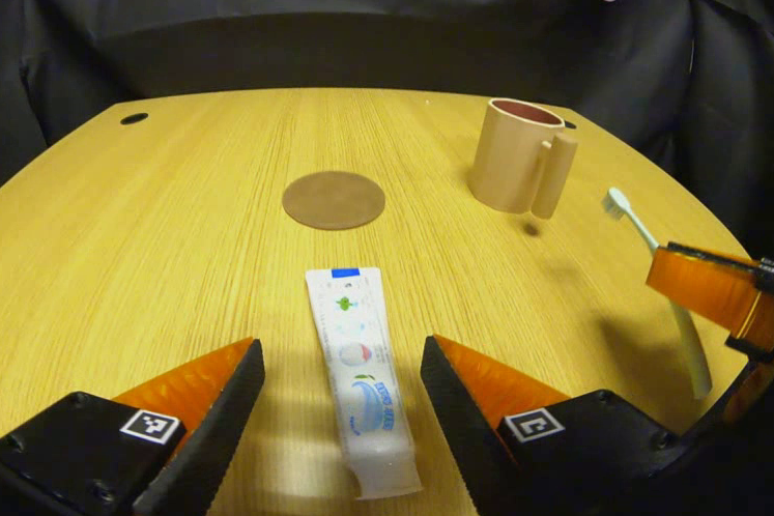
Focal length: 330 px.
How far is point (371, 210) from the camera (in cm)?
29.1
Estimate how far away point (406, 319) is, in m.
0.197
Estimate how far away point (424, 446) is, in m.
0.125
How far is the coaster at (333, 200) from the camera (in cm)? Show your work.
Actual size ~ 9.6 cm
Opposite edges: (282, 200), (385, 200)
Size in the image = 385 - 282 = 103 px
Depth = focal length * actual size / size in the image = 330 * 9.6 / 103 = 30.8 cm
